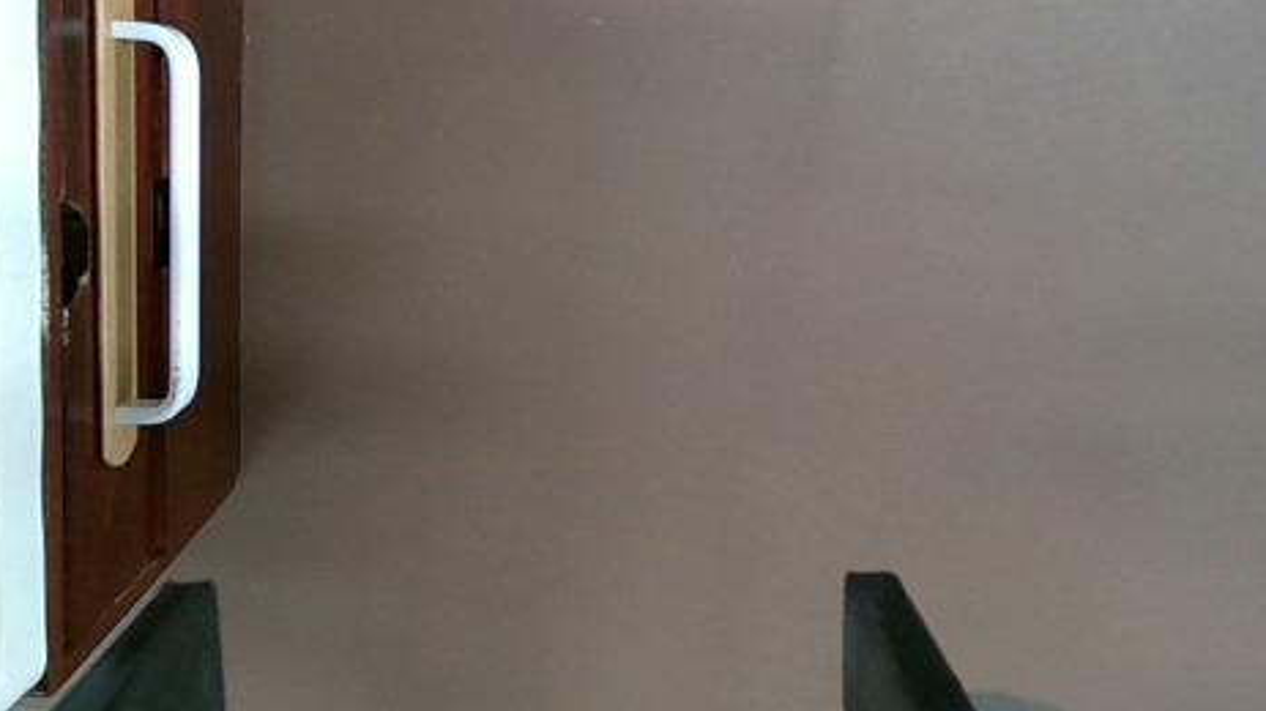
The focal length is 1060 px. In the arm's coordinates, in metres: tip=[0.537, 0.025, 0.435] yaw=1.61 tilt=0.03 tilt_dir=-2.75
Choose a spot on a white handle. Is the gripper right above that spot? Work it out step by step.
White handle: pixel (138, 31)
Where the gripper would land: (585, 188)
Offset right in the picture ≈ -0.176 m
Offset up in the picture ≈ 0.086 m
Picture right, in the arm's axes = (cos(yaw), sin(yaw)) = (cos(1.61), sin(1.61)) = (-0.039, 0.999)
Picture up, in the arm's axes = (-sin(yaw), cos(yaw)) = (-0.999, -0.039)
Move = offset right × picture right + offset up × picture up = -0.176 × (-0.039, 0.999) + 0.086 × (-0.999, -0.039) = (-0.079, -0.179) m
New position = tip + move = (0.537, 0.025) + (-0.079, -0.179) = (0.458, -0.154) m
Distance to move = √((-0.079)² + (-0.179)²) = 0.196 m
Lined up (within 0.02 m)? 0.196 ≥ 0.02, so no
